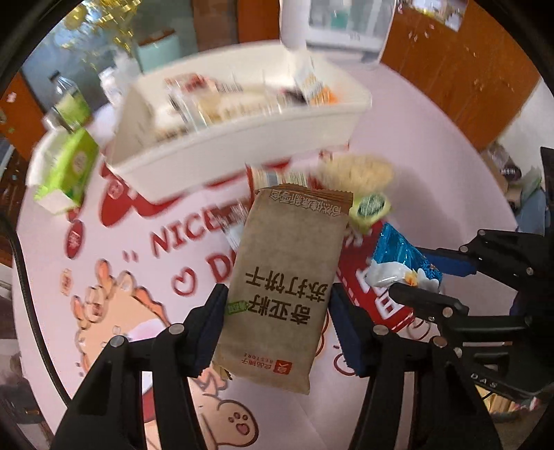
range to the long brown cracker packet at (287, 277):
10.9 cm
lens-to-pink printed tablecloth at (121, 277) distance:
20.5 cm
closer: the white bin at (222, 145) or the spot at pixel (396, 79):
The white bin at (222, 145)
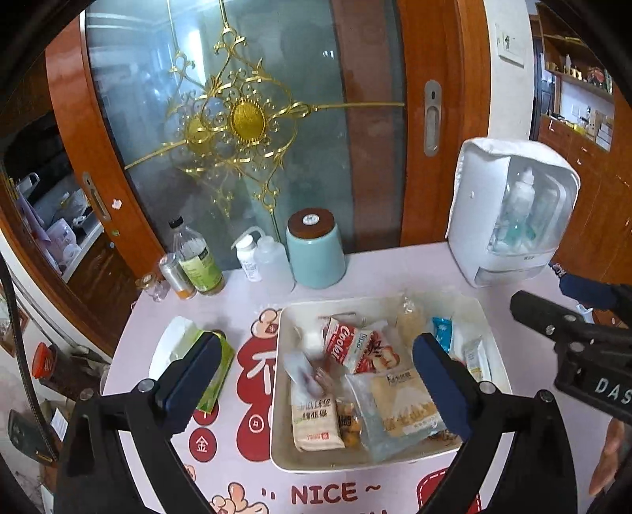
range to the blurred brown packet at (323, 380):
31.8 cm
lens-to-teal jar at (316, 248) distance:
43.2 cm
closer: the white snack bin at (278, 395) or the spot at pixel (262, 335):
The white snack bin at (278, 395)
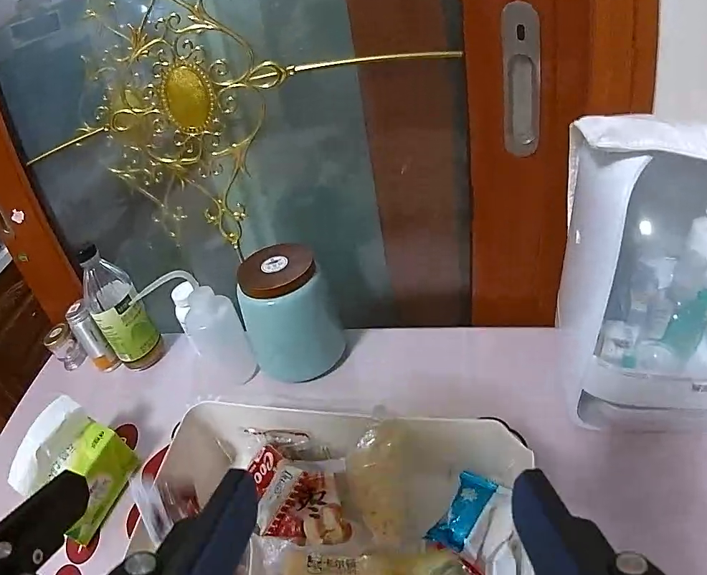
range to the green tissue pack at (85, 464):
38.1 cm
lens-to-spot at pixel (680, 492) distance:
30.7 cm
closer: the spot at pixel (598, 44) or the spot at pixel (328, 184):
The spot at pixel (598, 44)
